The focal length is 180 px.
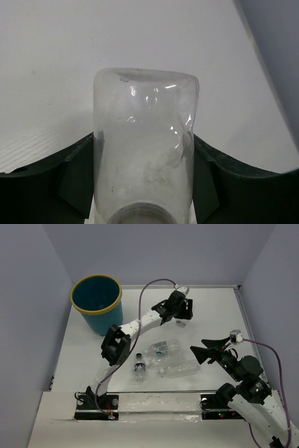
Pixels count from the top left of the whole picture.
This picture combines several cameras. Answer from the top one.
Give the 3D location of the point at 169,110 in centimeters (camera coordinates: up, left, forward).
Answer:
(0.4, -1.7, 17.3)

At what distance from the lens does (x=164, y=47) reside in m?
0.338

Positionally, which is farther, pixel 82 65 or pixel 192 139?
pixel 82 65

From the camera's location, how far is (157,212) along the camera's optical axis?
0.121 m

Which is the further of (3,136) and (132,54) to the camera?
(132,54)

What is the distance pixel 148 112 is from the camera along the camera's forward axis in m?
0.164

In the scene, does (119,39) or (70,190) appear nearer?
(70,190)

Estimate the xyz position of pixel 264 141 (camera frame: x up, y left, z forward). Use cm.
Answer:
(-6.2, -26.6, 42.1)

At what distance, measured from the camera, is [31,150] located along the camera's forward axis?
24.7cm

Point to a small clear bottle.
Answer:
[145, 140]

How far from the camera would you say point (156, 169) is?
13.4 cm

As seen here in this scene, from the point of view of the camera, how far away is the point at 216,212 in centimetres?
7.4

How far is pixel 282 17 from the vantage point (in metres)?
0.417

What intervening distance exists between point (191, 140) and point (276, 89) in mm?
455

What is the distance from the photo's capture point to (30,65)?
0.834ft

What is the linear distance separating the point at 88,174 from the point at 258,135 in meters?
0.415

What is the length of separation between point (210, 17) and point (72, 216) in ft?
1.403

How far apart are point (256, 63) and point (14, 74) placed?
0.477 metres
